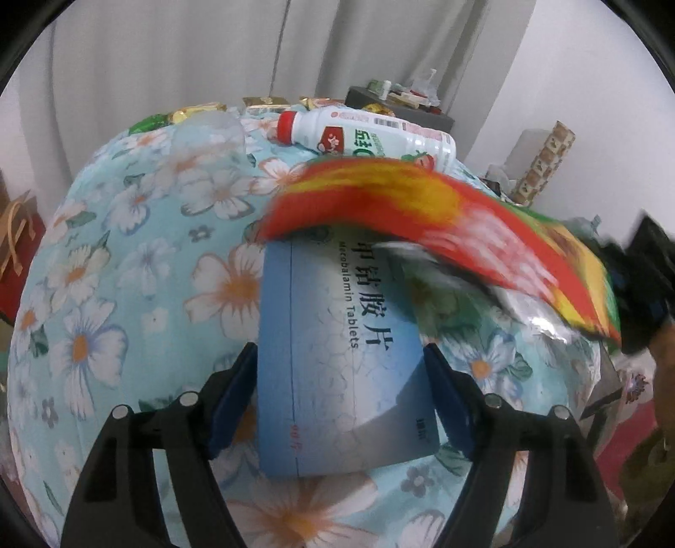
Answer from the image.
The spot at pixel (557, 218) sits 1.28 meters from the camera.
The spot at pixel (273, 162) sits 0.24 meters from the camera.
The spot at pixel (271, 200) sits 0.20 meters from the camera.
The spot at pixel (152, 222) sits 0.16 meters from the camera.
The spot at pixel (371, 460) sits 0.08 meters from the camera.
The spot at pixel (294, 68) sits 0.77 meters from the camera.
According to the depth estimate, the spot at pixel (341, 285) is 0.12 meters from the camera.
